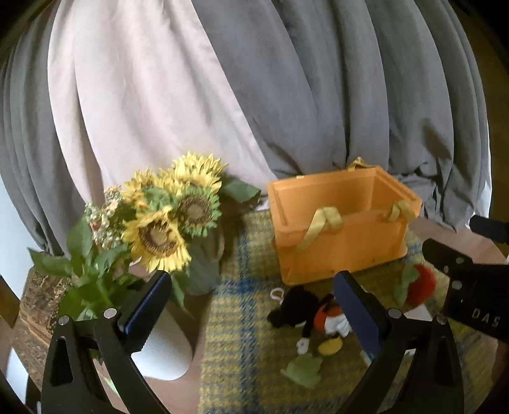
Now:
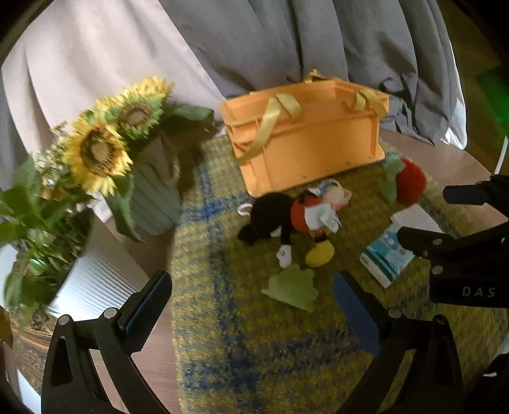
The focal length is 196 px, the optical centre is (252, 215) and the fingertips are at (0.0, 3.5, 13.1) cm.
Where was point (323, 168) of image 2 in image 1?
[350, 265]
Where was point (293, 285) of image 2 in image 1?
[305, 370]
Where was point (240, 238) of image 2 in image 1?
[269, 319]
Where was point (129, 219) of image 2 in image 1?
[182, 298]
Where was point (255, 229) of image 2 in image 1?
[283, 317]
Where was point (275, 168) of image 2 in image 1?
[310, 263]
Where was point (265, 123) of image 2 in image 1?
[309, 233]
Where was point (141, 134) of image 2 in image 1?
[200, 234]
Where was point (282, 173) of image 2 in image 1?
[314, 267]
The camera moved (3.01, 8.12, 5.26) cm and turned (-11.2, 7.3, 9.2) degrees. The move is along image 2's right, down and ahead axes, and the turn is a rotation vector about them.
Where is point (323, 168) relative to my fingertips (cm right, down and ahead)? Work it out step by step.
Same point in image 1: (350, 265)
Lens distortion: too large to triangulate
Estimated depth ≈ 32.6 cm
Right of the camera ≈ 12.7 cm
Down from the camera ≈ -8.4 cm
From the fingertips = (right, down, depth) − fingertips = (12.7, -8.4, 32.6) − (0.0, 3.5, 13.1) = (12.7, -11.9, 19.5) cm
Between the fingers? no
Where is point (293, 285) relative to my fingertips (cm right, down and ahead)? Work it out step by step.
Same point in image 1: (305, 370)
Lens distortion: too large to triangulate
Estimated depth ≈ 17.6 cm
Right of the camera ≈ 3.9 cm
Down from the camera ≈ 6.6 cm
From the fingertips = (right, down, depth) − fingertips = (3.9, 6.6, 17.6) − (0.0, 3.5, 13.1) = (3.9, 3.1, 4.5) cm
Between the fingers? no
